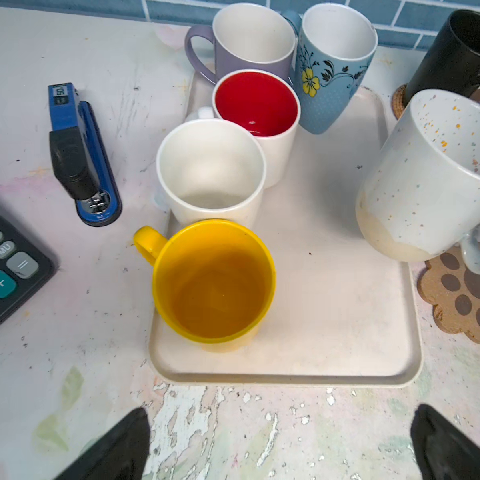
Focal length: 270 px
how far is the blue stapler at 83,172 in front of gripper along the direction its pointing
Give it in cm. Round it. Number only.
19
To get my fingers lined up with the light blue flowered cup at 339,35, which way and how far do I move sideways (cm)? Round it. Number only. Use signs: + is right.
7
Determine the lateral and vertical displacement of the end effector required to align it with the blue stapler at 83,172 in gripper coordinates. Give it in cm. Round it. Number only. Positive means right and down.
(-17, -5)
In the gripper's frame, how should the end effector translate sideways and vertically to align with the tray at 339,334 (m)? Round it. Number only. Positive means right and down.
(0.06, 0.10)
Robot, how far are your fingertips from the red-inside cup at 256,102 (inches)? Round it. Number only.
12
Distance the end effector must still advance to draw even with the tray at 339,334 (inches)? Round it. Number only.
6
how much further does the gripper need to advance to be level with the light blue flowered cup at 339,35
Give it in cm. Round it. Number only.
33
